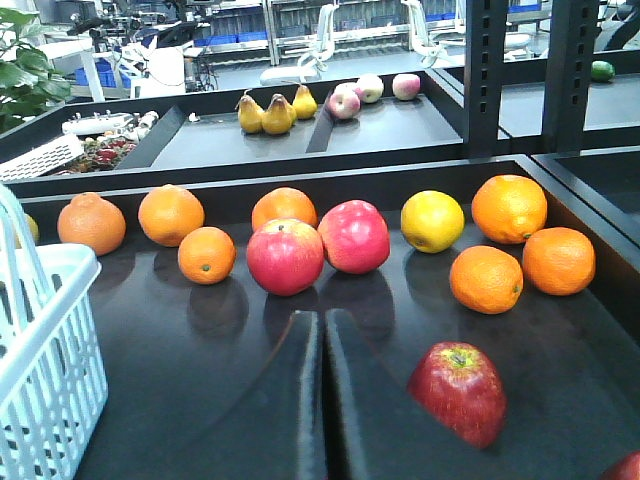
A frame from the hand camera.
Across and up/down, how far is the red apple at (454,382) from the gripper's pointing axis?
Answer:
10.0 centimeters to the right, 16.6 centimeters down
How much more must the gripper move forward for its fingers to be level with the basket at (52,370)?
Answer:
19.8 centimeters
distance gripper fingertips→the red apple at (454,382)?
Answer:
27.4 centimeters
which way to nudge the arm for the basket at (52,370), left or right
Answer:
Left
